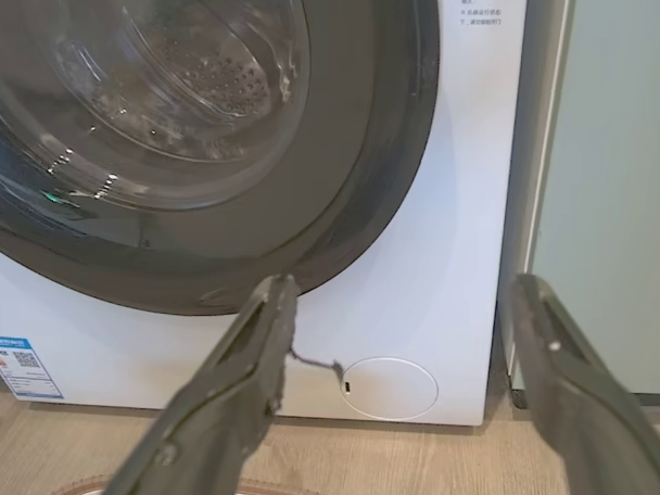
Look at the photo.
measured depth of the surface at (56,332) (centimetres) = 64.8
the surface at (401,265) camera depth (centimetres) = 50.8
the surface at (442,340) z distance from camera (centimetres) = 56.2
